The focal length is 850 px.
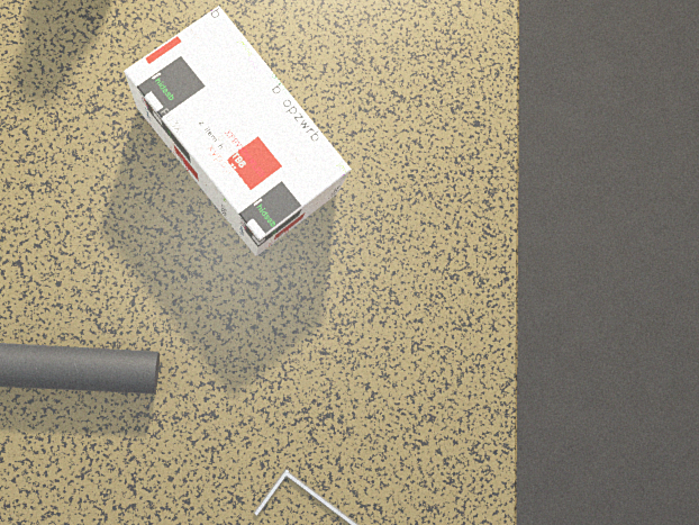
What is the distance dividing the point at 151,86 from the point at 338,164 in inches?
4.45

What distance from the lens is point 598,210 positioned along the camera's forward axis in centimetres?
158.2

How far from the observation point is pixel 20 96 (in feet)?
1.74

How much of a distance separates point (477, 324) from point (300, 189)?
0.512ft

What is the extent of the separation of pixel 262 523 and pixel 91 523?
9.9 centimetres

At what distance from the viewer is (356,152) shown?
0.55 metres

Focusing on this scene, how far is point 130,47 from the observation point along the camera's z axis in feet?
1.78

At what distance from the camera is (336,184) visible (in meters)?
0.50

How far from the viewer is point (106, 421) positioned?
51.2cm

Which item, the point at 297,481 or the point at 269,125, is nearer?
the point at 269,125

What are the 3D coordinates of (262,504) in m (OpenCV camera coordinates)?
(-0.052, 0.145, 0.514)

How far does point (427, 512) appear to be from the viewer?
1.740 ft

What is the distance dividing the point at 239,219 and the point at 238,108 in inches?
2.47

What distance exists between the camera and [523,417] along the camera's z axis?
1511 mm

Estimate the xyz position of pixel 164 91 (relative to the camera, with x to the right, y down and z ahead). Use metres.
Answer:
(-0.103, -0.095, 0.472)
